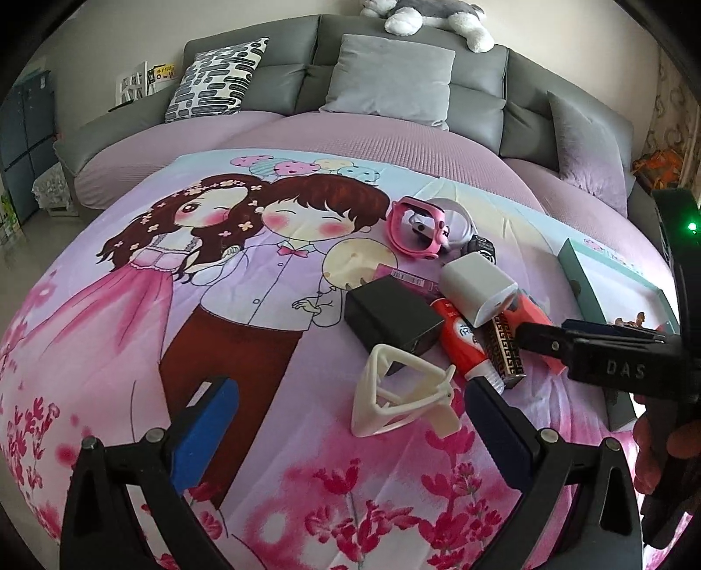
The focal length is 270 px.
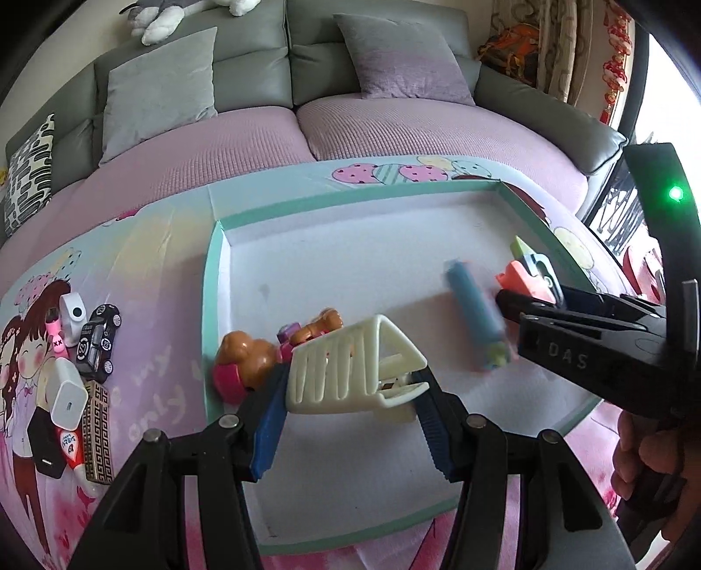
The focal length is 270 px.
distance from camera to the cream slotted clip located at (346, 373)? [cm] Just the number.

9.5

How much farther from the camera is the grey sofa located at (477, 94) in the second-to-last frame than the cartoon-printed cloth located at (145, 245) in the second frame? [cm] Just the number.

46.5

